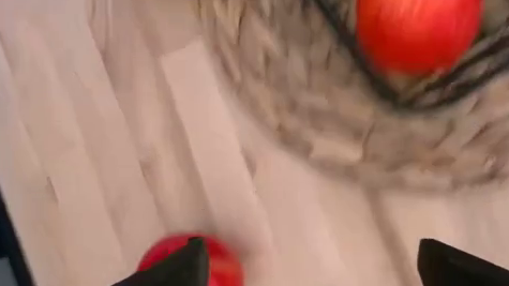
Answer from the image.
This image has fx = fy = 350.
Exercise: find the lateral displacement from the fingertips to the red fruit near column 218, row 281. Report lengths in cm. It's 6 centimetres to the left.
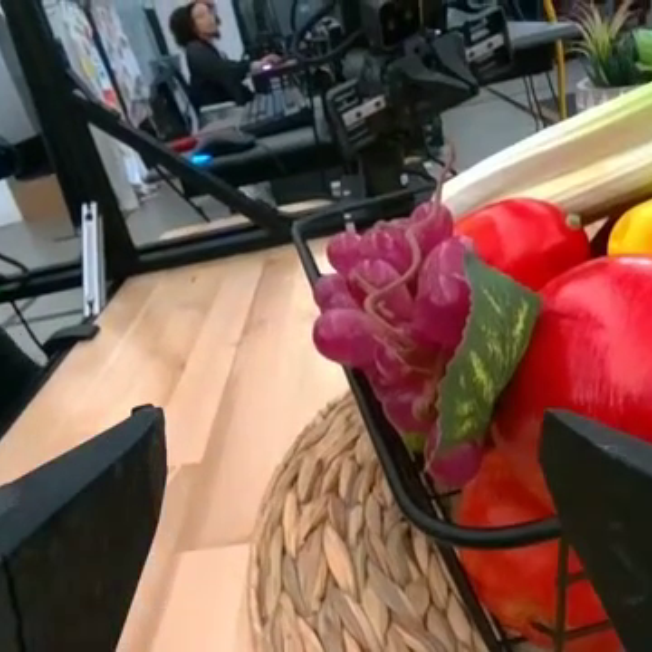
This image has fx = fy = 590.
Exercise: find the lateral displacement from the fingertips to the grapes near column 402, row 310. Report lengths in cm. It's 2 centimetres to the right.
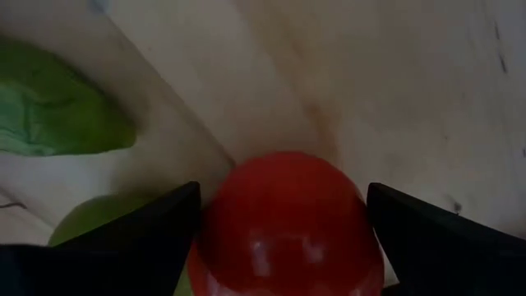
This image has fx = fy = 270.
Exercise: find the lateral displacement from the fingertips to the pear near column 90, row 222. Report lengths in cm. It's 9 centimetres to the left.
